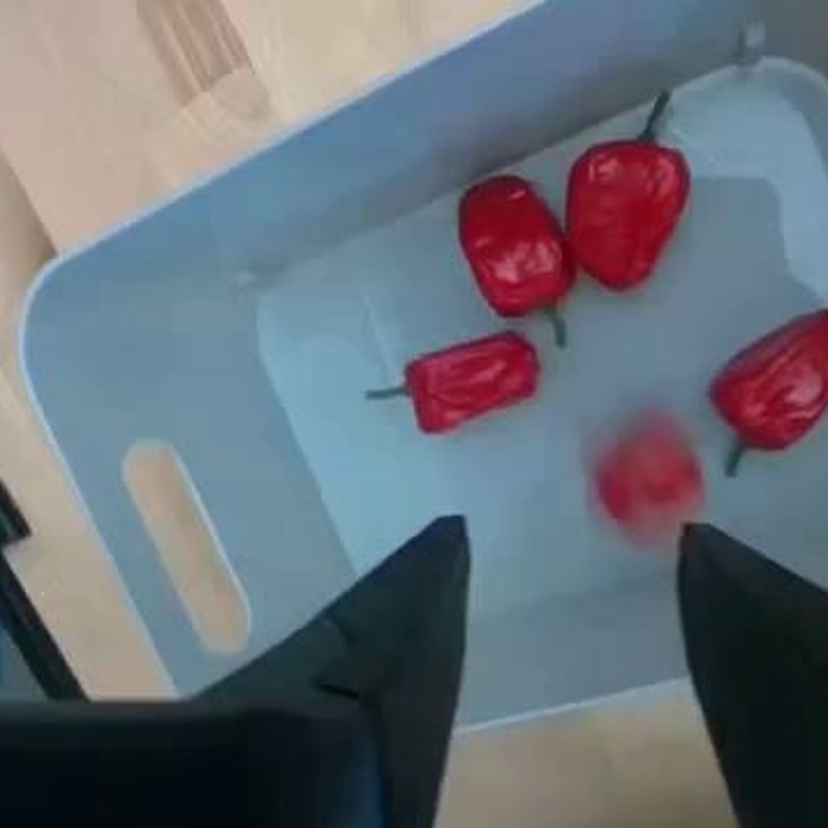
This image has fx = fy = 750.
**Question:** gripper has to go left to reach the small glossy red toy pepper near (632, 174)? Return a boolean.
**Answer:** false

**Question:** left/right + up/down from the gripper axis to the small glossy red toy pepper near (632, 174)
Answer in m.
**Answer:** right: 0.020 metres, then up: 0.048 metres

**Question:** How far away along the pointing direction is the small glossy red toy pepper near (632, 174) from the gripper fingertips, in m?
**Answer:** about 0.101 metres

